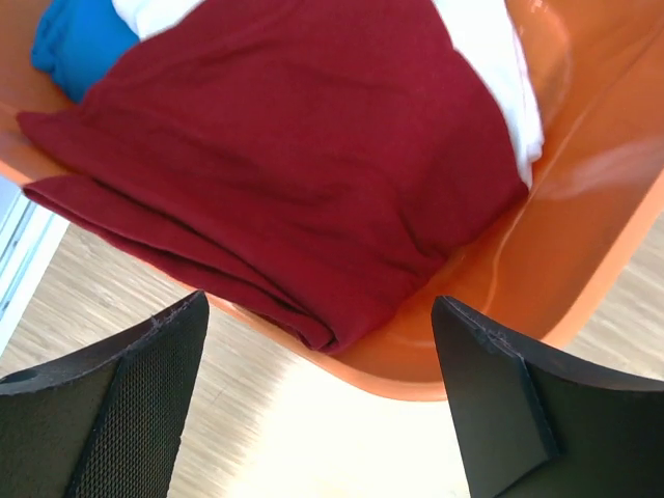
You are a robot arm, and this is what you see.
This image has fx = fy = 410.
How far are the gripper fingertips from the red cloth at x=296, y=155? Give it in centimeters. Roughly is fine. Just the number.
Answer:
13
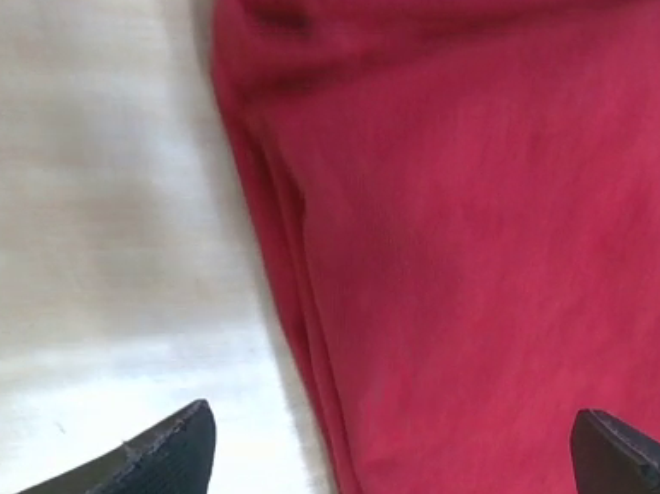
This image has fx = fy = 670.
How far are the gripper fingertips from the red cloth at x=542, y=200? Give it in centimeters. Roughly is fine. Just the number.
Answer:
9
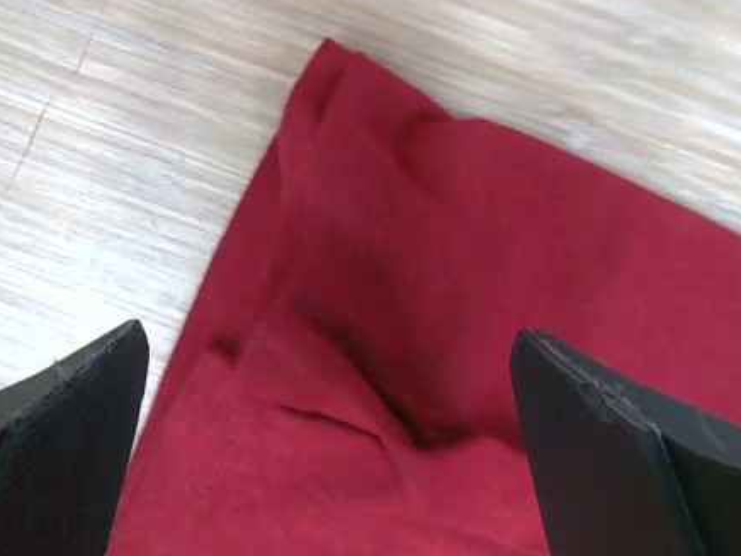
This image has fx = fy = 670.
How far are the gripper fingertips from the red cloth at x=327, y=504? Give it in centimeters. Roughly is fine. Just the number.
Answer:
8
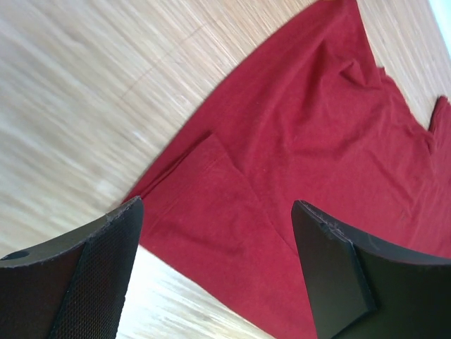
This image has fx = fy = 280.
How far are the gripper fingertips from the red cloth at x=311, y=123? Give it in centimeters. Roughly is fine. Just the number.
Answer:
22
